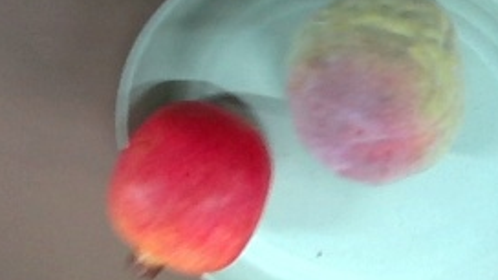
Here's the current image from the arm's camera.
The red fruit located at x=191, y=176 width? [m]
Approx. 0.069 m
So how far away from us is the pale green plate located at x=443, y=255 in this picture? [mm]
Approx. 356 mm
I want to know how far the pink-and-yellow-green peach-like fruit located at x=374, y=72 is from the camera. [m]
Approx. 0.256 m
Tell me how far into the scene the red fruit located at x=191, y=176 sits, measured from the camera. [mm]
Approx. 301 mm
